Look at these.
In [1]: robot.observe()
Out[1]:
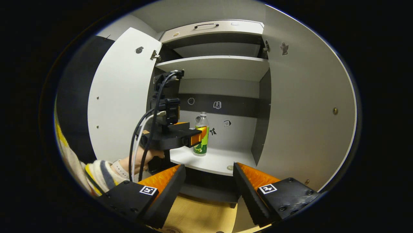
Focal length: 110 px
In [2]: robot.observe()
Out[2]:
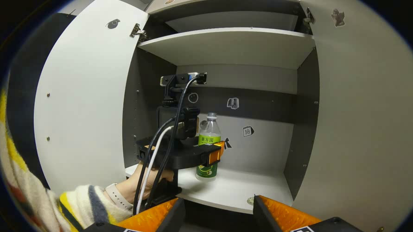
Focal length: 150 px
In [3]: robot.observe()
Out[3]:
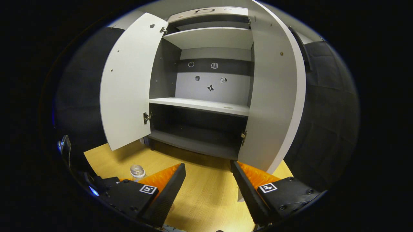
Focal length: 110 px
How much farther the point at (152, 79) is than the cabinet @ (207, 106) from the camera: 2.5 inches.
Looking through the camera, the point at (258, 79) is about 10.0 inches away.
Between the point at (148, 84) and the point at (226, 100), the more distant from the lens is the point at (226, 100).
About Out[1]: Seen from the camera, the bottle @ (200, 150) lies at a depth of 16.5 inches.
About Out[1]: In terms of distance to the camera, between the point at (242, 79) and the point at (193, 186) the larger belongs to the point at (242, 79).
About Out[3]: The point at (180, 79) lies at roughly 25.1 inches from the camera.
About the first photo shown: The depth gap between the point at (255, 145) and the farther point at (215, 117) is 4.6 inches.
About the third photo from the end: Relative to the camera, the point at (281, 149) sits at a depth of 6.5 inches.
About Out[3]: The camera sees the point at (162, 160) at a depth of 19.3 inches.
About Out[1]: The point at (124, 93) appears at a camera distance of 10.4 inches.
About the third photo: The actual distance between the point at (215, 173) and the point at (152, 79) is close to 24.2 inches.
